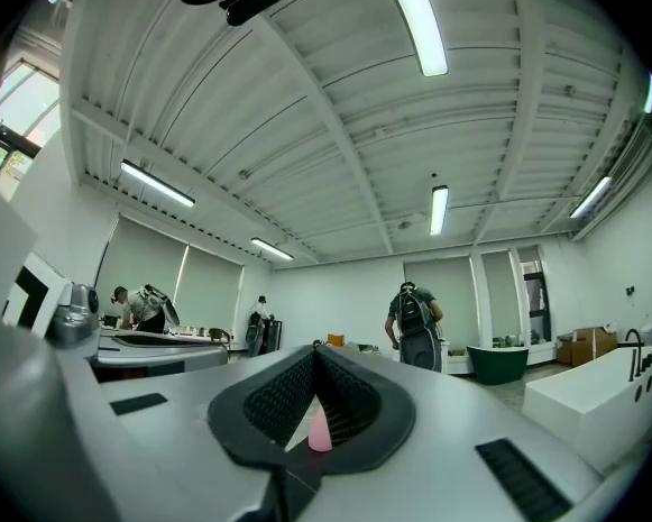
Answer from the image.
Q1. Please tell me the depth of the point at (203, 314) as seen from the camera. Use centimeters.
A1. It's roughly 354.1cm from the lens.

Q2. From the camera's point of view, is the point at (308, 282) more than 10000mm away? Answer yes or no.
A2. No

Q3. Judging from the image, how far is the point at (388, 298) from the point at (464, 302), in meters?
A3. Around 1.696m, point to point.

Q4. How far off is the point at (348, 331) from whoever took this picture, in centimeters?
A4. The depth is 389.9cm.

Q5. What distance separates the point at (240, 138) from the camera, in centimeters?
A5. The point at (240, 138) sits about 150.2cm away.

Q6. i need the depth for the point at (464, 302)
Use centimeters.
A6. That's 308.3cm.

